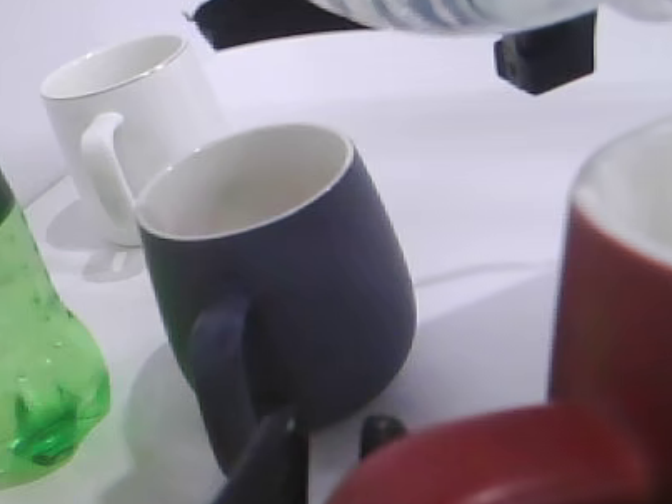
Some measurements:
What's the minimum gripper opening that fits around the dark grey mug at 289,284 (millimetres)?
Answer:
85 millimetres
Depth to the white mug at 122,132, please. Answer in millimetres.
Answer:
404 millimetres
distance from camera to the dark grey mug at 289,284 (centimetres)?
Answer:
25.0 centimetres
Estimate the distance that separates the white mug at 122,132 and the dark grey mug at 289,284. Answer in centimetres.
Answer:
19.0 centimetres
